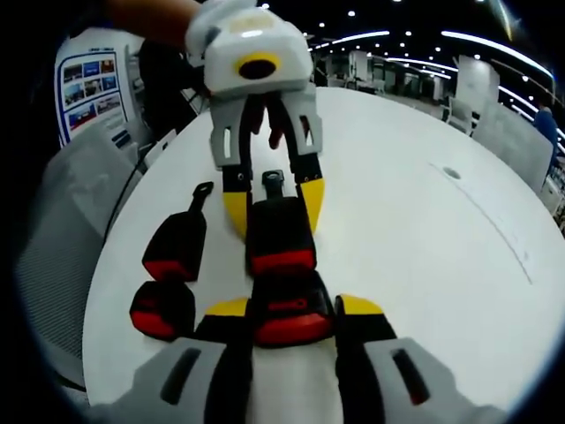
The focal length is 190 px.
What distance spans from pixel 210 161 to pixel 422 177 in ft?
1.182

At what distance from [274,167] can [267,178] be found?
0.041m

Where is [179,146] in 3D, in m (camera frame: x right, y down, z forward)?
(-0.297, -0.192, 0.420)

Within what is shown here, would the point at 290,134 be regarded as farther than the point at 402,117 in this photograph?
No

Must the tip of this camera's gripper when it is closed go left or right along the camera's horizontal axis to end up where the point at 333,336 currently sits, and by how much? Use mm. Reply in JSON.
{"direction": "right", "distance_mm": 25}

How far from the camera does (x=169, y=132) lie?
726 mm

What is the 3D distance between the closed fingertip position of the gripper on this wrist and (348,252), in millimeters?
62

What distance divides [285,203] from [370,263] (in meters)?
0.089

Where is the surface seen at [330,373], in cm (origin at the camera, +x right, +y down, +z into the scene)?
(2.6, 9.7, 8.3)

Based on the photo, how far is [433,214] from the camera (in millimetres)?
174

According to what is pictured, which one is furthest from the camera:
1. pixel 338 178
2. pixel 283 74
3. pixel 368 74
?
pixel 368 74

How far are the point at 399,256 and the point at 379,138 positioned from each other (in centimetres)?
30.5

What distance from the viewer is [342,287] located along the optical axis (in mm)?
129

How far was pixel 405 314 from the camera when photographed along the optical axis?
10.4cm

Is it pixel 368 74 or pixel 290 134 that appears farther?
pixel 368 74

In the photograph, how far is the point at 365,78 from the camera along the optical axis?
391.4 cm

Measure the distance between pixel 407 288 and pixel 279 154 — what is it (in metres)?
0.265

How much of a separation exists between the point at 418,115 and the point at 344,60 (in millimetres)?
5496

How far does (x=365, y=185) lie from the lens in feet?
0.719

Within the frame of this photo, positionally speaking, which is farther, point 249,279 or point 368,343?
point 249,279

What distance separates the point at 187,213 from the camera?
168mm

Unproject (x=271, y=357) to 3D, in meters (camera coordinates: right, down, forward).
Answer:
(-0.011, 0.091, 0.095)

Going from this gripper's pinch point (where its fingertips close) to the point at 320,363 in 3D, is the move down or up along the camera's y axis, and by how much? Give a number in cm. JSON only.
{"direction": "down", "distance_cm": 3.1}

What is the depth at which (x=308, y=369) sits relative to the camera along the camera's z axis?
8.7cm

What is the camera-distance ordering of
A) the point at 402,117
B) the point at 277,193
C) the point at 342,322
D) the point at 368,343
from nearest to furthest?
1. the point at 368,343
2. the point at 342,322
3. the point at 277,193
4. the point at 402,117

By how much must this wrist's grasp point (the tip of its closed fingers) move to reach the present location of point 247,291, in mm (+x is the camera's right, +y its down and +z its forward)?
(-35, -4, 6)

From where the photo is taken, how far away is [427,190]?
0.207m
